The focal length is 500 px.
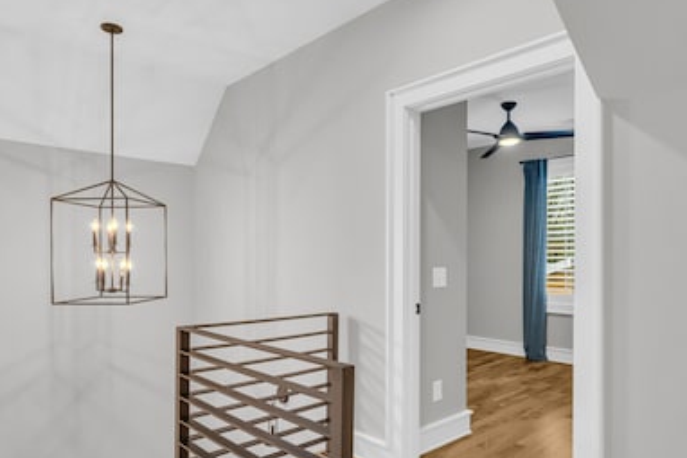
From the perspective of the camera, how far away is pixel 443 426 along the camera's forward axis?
2.87 metres

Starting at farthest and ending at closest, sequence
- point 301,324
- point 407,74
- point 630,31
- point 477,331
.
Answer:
point 477,331 > point 301,324 > point 407,74 > point 630,31

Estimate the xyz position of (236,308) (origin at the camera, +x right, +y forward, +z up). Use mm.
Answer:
(-837, 3951, -636)

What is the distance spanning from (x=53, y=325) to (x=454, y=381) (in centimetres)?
308

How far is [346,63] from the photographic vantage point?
9.90ft

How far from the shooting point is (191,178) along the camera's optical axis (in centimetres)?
473

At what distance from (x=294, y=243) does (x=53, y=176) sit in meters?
2.12

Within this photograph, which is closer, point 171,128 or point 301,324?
point 301,324

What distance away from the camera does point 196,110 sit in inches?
167

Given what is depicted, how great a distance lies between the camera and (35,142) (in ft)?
12.9

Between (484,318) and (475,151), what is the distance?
2.07m

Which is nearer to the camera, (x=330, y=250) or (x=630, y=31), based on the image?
(x=630, y=31)

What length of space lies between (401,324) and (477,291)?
394cm

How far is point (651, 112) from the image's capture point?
1676 mm

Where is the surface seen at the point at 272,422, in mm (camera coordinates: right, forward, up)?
(-433, 3011, -1200)

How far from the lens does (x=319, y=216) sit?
3.12m

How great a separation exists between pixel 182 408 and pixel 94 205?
254cm

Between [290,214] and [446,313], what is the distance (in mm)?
1202

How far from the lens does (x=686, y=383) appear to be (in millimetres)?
1547

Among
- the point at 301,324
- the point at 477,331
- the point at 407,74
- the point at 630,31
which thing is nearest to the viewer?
the point at 630,31

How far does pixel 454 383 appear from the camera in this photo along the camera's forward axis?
299cm

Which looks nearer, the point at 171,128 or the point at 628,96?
the point at 628,96

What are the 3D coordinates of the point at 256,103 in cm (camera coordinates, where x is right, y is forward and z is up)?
(-63, 380, 90)
